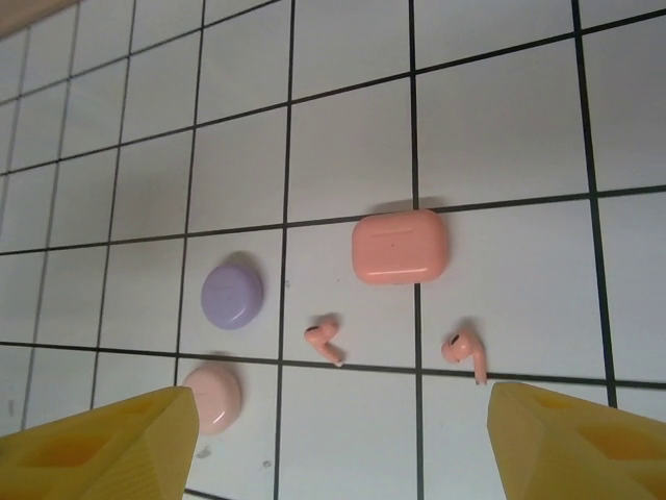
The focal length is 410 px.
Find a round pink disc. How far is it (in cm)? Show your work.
Pixel: (212, 396)
Edges: (205, 364), (227, 427)
Size in the image = sqrt((227 - 205)^2 + (427 - 364)^2) = 67 px
Physical size: about 4.8 cm
Distance = focal length * physical size / size in the image = 410 * 4.8 / 67 = 29.4 cm
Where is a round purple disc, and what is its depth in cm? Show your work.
Pixel: (231, 295)
Edges: (231, 265), (231, 329)
Size in the image = 329 - 265 = 64 px
Physical size: about 4.7 cm
Distance = focal length * physical size / size in the image = 410 * 4.7 / 64 = 30.1 cm
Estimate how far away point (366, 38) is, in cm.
30.6
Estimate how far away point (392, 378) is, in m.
0.258
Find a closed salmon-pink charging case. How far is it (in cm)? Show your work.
Pixel: (400, 247)
Edges: (352, 249), (449, 245)
Size in the image = sqrt((449 - 352)^2 + (249 - 245)^2) = 97 px
Physical size: about 5.9 cm
Distance = focal length * physical size / size in the image = 410 * 5.9 / 97 = 24.9 cm
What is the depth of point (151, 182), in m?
0.382
